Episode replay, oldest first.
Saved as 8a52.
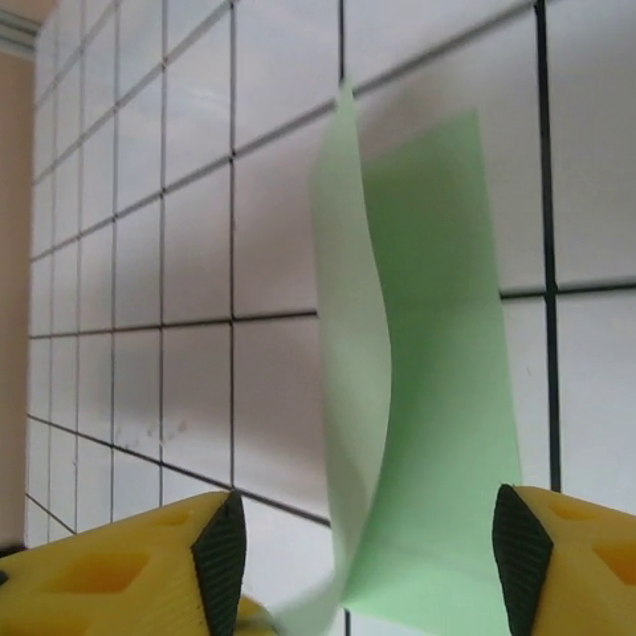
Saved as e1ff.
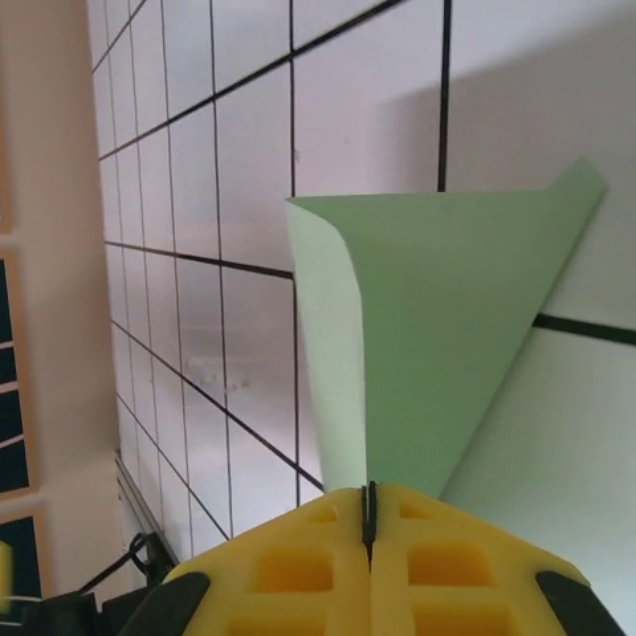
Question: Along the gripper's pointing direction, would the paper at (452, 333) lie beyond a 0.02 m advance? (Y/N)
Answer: Y

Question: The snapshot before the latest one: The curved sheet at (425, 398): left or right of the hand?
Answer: Hmm, right.

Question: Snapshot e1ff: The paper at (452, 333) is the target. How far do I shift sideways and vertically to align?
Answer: Move 0.02 m right and 0.02 m up.

